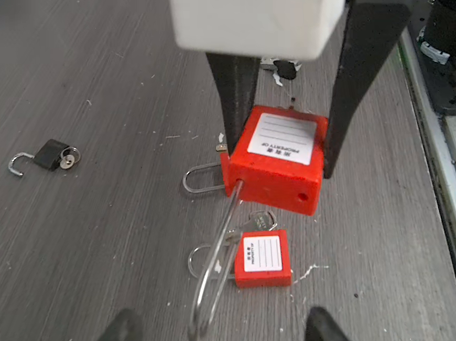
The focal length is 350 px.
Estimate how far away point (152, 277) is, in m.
0.310
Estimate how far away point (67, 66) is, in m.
0.526
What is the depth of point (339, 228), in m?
0.317
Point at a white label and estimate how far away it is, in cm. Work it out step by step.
Pixel: (285, 135)
Edges: (254, 130), (313, 144)
Span in pixels = √((313 - 254)² + (144 - 130)²) = 61 px
Actual span ≈ 2.7 cm
Depth = focal length · actual span / span in pixels = 350 · 2.7 / 61 = 15.5 cm
